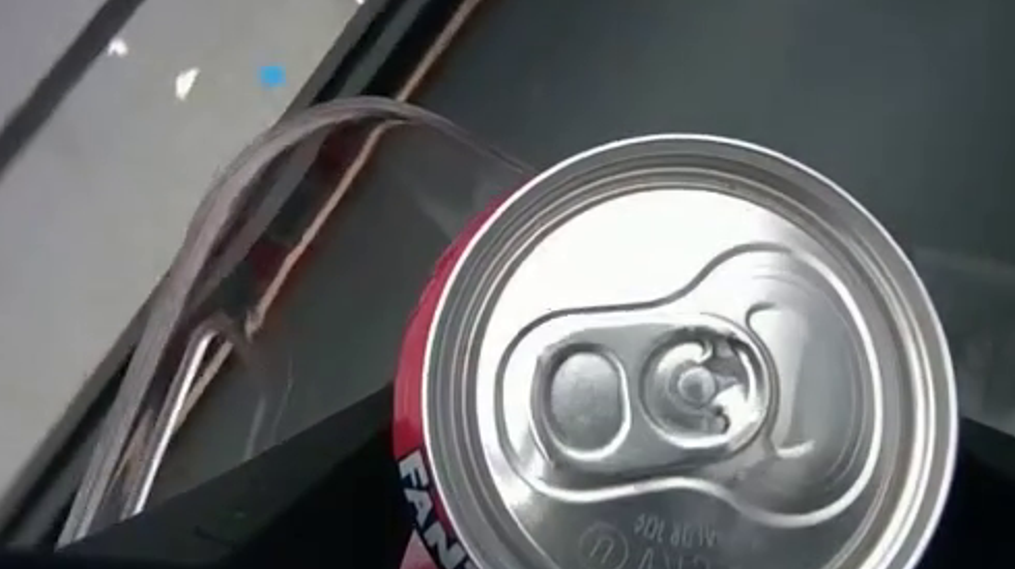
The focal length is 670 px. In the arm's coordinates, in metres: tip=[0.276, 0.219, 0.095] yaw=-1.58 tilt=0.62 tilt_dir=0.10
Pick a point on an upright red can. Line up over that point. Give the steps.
Upright red can: at (678, 410)
Going straight down, the gripper lands at: (651, 409)
Gap right in the picture ≈ 0.002 m
Gap up in the picture ≈ -0.004 m
Picture right, in the arm's axes = (cos(yaw), sin(yaw)) = (cos(-1.58), sin(-1.58)) = (-0.009, -1.000)
Picture up, in the arm's axes = (-sin(yaw), cos(yaw)) = (1.000, -0.009)
Move = gap right × picture right + gap up × picture up = 0.002 × (-0.009, -1.000) + (-0.004) × (1.000, -0.009) = (-0.004, -0.002) m
Target = tip + move = (0.276, 0.219) + (-0.004, -0.002) = (0.272, 0.217) m
Length of the move = √((-0.004)² + (-0.002)²) = 0.004 m
Lined up before the move (within 0.02 m)? 0.004 < 0.02, so yes
